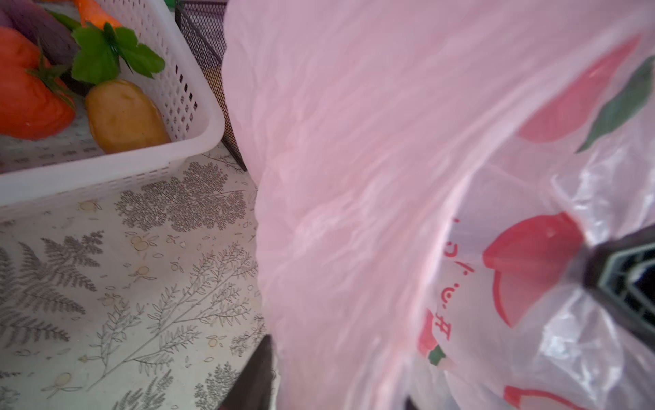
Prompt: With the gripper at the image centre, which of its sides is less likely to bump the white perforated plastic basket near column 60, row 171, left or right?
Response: right

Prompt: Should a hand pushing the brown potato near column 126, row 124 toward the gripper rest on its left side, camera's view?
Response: yes

